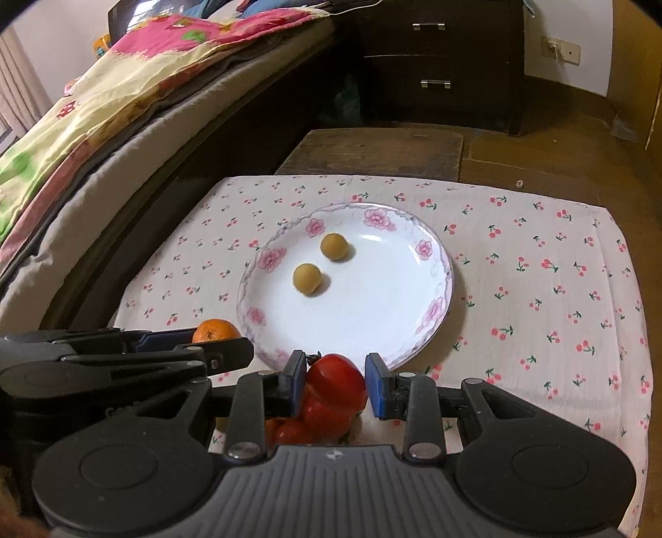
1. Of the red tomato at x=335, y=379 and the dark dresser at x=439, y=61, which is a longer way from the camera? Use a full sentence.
Given the red tomato at x=335, y=379 and the dark dresser at x=439, y=61, the farther one from the lens is the dark dresser.
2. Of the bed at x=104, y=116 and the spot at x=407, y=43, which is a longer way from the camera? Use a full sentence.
Given the bed at x=104, y=116 and the spot at x=407, y=43, the farther one from the lens is the spot at x=407, y=43.
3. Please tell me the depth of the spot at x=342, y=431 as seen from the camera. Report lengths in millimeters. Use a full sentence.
From where the picture was taken, the spot at x=342, y=431 is about 205 mm away.
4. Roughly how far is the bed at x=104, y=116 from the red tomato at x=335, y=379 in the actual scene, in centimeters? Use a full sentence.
The estimated distance from the red tomato at x=335, y=379 to the bed at x=104, y=116 is 49.8 cm.
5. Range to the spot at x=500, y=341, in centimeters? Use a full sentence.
The camera sees the spot at x=500, y=341 at a depth of 22.7 cm.
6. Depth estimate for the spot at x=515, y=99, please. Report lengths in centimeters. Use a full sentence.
Measured from the camera, the spot at x=515, y=99 is 70.6 cm away.
